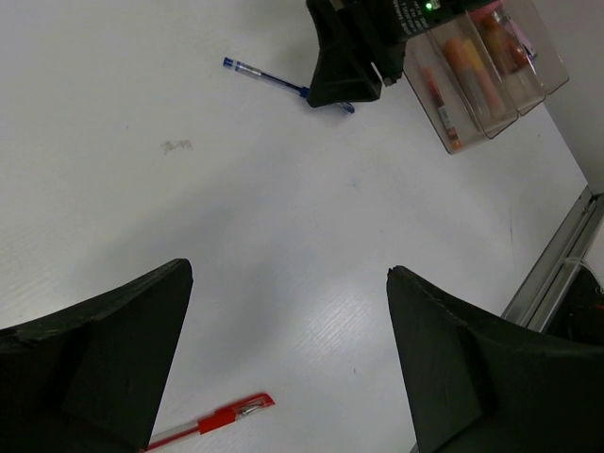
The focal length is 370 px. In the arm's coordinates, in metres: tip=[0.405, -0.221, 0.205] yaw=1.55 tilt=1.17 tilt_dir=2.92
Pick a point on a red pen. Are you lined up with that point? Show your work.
Red pen: at (259, 401)
Where the gripper would land if it went straight down: (198, 295)
Gap right in the picture ≈ 0.059 m
Gap up in the picture ≈ -0.089 m
Picture right, in the arm's axes = (cos(yaw), sin(yaw)) = (cos(1.55), sin(1.55)) = (0.021, 1.000)
Picture up, in the arm's axes = (-sin(yaw), cos(yaw)) = (-1.000, 0.021)
Move = gap right × picture right + gap up × picture up = 0.059 × (0.021, 1.000) + (-0.089) × (-1.000, 0.021) = (0.090, 0.057) m
Target = tip + move = (0.405, -0.221) + (0.090, 0.057) = (0.495, -0.164) m
Length of the move = √(0.090² + 0.057²) = 0.107 m
Lined up (within 0.02 m)? 0.107 ≥ 0.02, so no
